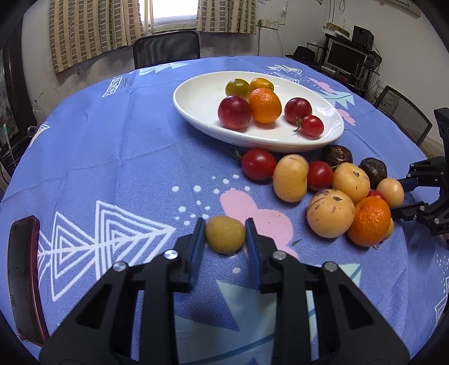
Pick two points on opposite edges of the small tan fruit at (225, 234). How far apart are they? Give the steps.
Actual size ≈ 2.7 cm
Opposite edges: (225, 215), (225, 255)
Size in the image = 255 - 215 = 40 px
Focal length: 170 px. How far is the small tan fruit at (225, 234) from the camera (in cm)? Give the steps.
Depth = focal length × actual size / size in the image = 170 × 2.7 / 40 = 11.5 cm
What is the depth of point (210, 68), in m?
0.416
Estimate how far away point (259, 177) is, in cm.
15.2
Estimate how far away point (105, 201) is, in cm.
13.4
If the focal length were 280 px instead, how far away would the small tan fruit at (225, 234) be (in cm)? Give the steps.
Depth = focal length × actual size / size in the image = 280 × 2.7 / 40 = 18.9 cm
